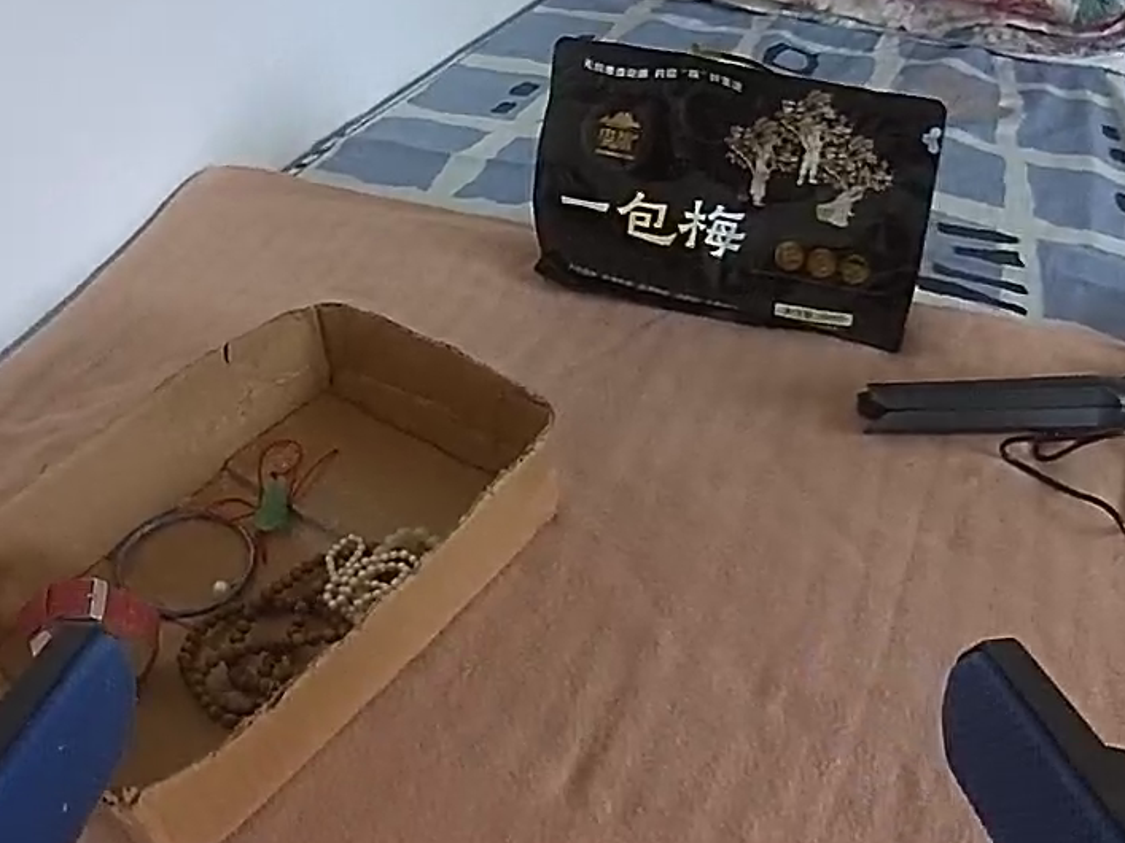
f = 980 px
Prompt: If someone slid the cardboard box at <438, 444> over to the black snack bag at <747, 193>, would it travel up or down in the frame?
Response: up

Prompt: Seen from the wrist camera, is moving the black snack bag at <747, 193> toward the cardboard box at <438, 444> a move to the right or to the left?
Response: left

Prompt: Given a 0.4 m finger opening, is the black snack bag at <747, 193> too wide?
Response: No.

